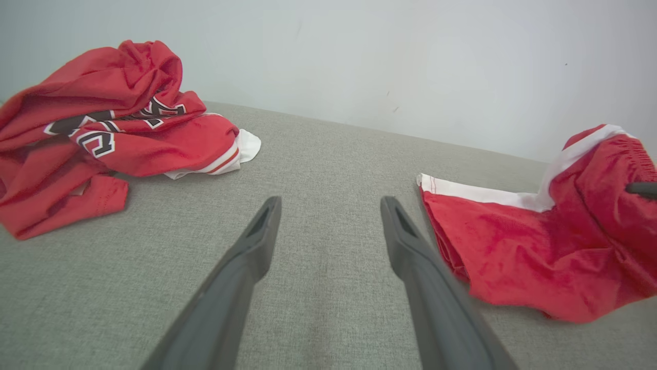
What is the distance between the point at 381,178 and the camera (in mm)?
304

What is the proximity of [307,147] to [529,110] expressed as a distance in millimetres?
635

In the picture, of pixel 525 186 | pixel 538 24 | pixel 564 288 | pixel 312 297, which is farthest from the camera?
pixel 538 24

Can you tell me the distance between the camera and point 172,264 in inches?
7.17

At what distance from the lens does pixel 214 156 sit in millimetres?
237

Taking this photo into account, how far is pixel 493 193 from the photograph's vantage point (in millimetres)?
299

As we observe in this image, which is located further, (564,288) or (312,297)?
(564,288)

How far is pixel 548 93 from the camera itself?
60.6 centimetres

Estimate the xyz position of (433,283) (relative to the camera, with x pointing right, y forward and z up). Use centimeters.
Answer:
(2.9, 6.7, -2.8)

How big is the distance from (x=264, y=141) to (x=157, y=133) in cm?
12.2

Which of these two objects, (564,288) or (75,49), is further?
(75,49)

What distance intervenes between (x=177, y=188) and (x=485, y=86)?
676mm

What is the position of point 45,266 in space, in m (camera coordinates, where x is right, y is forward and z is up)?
(-0.198, 0.166, -0.063)

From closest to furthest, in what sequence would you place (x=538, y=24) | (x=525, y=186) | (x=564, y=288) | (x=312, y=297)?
(x=312, y=297) → (x=564, y=288) → (x=525, y=186) → (x=538, y=24)

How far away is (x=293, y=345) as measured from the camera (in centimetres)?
15.9

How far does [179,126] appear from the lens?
0.854 ft

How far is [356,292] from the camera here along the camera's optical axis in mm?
190

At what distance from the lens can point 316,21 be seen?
521 millimetres

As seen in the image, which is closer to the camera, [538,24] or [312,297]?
[312,297]

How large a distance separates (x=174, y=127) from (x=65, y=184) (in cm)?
10.2

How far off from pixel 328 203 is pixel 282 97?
42.9 cm

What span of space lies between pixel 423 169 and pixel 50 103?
0.39 metres

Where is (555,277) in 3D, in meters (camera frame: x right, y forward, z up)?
(0.200, 0.210, -0.087)
